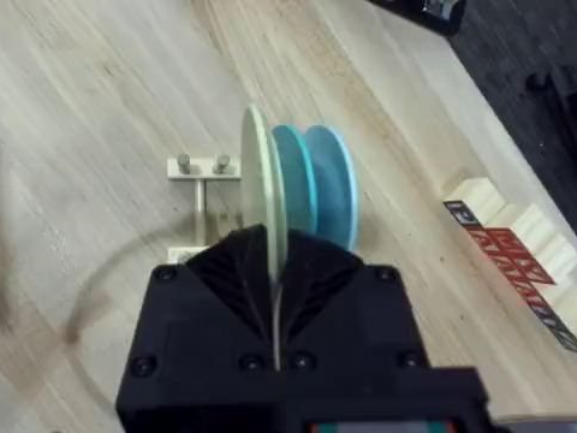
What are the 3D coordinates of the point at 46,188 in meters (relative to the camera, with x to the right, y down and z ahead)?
(-0.182, -0.021, 0.324)

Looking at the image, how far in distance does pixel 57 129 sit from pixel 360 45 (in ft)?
0.84

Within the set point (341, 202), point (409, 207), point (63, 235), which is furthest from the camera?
point (409, 207)

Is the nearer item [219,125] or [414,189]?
[219,125]

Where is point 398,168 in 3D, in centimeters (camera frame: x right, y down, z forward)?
(9.5, -4.1, 38.4)

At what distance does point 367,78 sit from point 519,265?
200 mm

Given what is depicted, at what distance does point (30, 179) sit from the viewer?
1.056 ft

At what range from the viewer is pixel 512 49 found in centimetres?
142.2

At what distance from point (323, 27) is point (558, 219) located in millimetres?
278

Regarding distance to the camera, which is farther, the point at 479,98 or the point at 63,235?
the point at 479,98

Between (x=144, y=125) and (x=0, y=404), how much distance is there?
231mm

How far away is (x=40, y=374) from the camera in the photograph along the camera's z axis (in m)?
0.32

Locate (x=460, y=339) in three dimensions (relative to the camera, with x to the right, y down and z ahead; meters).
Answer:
(0.150, 0.108, 0.392)

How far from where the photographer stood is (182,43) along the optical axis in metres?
0.35

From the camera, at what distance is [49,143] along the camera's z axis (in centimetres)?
32.5

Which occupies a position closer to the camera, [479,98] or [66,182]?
[66,182]

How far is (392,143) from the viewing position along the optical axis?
0.38m

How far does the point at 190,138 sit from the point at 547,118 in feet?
4.75

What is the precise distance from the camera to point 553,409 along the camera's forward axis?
40.9 cm

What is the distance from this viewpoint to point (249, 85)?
359 mm

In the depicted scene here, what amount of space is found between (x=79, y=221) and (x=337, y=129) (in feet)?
0.72

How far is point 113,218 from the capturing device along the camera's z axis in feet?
1.09

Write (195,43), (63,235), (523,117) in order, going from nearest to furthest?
(63,235), (195,43), (523,117)
